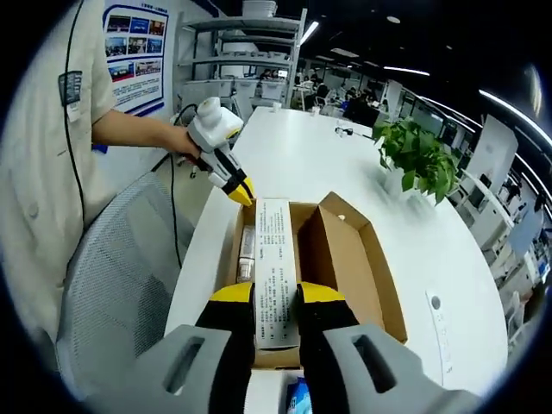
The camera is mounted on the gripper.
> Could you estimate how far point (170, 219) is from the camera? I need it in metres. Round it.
Approx. 0.33 m.
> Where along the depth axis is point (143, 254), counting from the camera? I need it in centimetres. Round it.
Approx. 26 cm.
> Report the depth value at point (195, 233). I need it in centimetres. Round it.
Approx. 37 cm.
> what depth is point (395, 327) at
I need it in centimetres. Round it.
Approx. 22 cm.
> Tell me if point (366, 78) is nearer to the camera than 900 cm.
Yes.
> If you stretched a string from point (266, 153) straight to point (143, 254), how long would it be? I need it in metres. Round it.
Approx. 0.57 m.
